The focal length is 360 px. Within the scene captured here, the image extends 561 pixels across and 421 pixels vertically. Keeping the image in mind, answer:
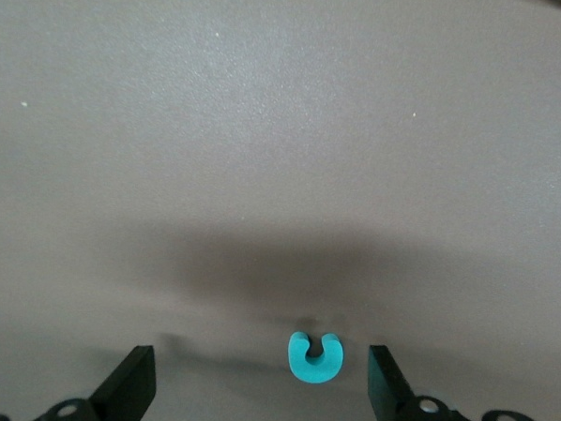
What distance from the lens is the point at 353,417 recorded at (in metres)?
0.17

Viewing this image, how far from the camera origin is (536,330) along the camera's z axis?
0.17m

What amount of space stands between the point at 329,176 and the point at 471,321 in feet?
0.31

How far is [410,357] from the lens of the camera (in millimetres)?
170

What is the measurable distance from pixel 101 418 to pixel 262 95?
13.1 centimetres

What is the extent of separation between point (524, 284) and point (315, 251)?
99mm

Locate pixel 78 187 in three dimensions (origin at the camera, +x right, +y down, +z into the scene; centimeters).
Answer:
(-8.9, -1.0, 16.0)

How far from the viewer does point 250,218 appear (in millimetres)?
162

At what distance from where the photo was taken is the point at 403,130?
0.16 meters

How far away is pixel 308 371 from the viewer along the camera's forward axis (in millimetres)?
164

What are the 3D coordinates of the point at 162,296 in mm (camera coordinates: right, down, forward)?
(-54, 39, 165)

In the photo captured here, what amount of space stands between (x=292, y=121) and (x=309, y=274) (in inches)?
2.69

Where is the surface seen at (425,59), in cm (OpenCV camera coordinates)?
(6.2, -6.5, 15.5)

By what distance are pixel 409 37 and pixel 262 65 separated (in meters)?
0.06

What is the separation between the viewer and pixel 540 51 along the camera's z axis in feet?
0.51

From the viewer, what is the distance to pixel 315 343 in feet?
0.56

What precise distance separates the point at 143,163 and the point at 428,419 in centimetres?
14.1

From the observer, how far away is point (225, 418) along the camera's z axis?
172mm
